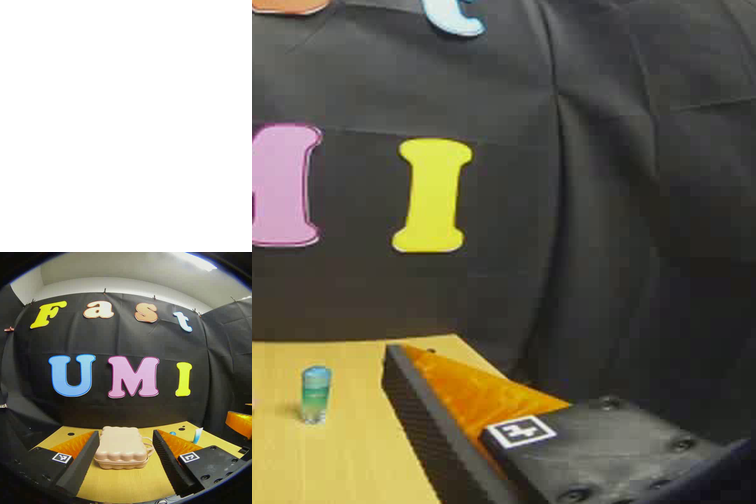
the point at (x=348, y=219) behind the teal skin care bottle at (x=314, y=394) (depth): 25 centimetres
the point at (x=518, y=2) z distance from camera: 87 centimetres
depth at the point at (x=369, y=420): 54 centimetres
